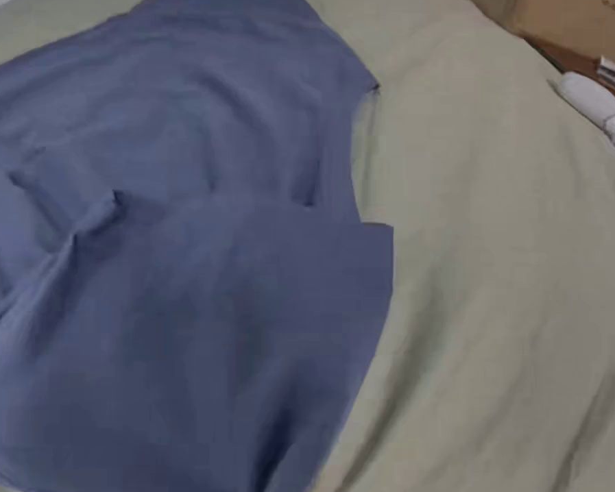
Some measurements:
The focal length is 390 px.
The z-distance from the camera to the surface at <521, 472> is one hundred forty-one millimetres.
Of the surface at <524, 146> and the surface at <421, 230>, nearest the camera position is the surface at <421, 230>.
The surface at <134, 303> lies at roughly one hundred forty-five millimetres from the camera.
